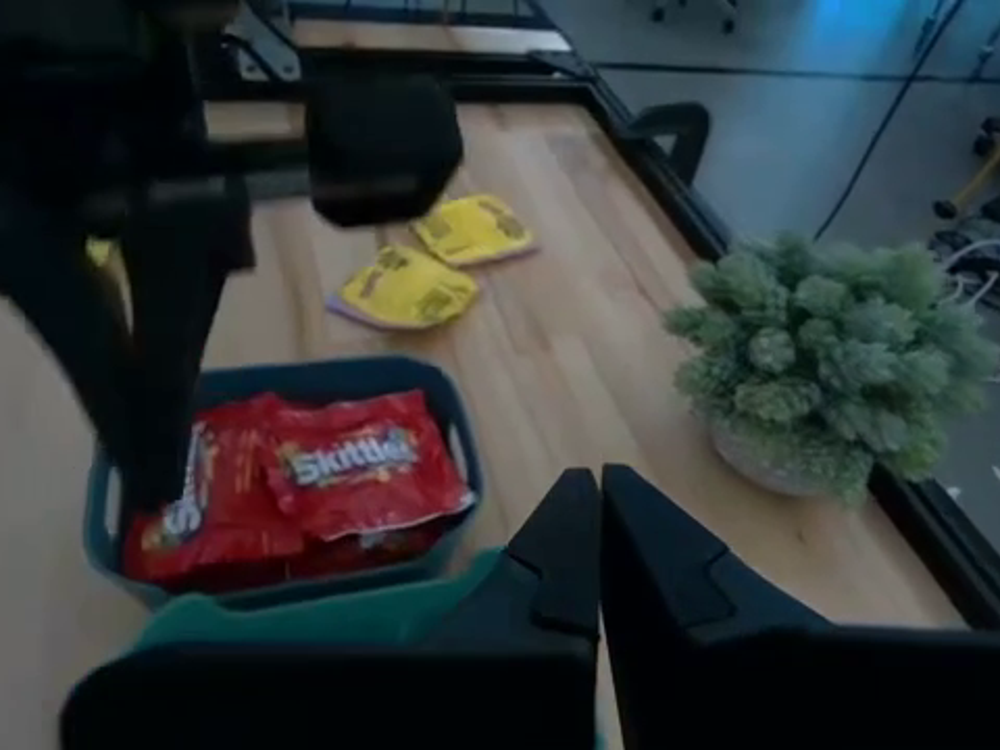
**12 inches: is the spiky plant ball wider than that? (yes/no)**
no

**Report the depth value at the dark teal bin at (330, 382). Roughly is fine.**
13 inches

**distance camera the spiky plant ball
Roughly is fine.**
12 inches

